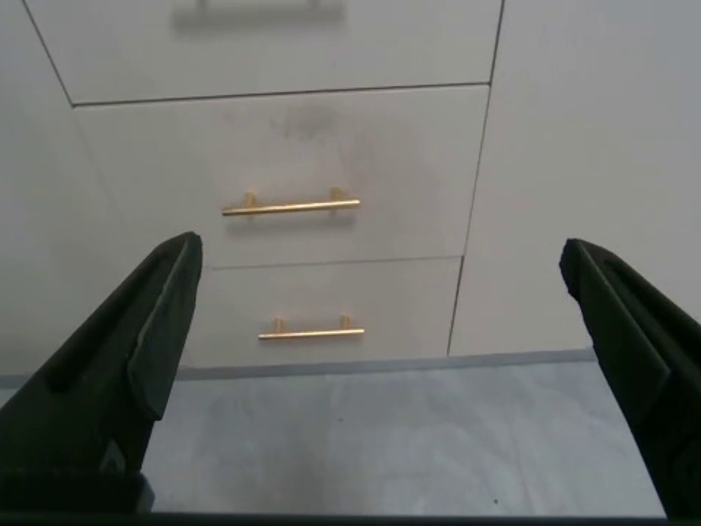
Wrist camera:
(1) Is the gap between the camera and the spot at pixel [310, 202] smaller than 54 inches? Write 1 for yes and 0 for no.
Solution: 1
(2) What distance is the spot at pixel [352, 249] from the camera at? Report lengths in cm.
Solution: 62.2 centimetres from the camera.
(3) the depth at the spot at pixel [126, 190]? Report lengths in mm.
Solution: 543 millimetres.
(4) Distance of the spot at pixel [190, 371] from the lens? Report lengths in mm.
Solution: Roughly 807 millimetres.
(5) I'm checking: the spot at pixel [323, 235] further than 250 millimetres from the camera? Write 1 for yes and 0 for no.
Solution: 1
